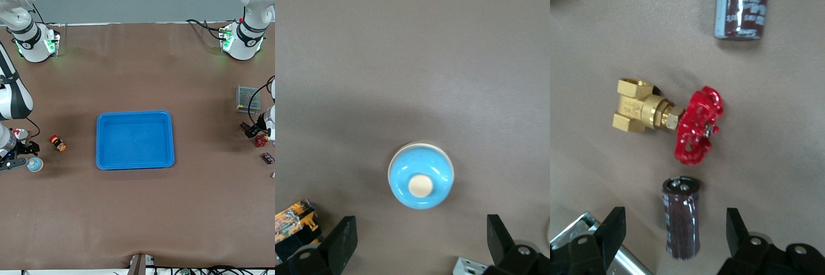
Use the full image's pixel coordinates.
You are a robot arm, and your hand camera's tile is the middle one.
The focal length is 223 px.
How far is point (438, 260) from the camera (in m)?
0.237
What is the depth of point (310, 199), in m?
0.225
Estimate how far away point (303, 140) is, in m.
0.218
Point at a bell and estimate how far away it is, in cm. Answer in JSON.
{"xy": [421, 174], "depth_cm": 18.8}
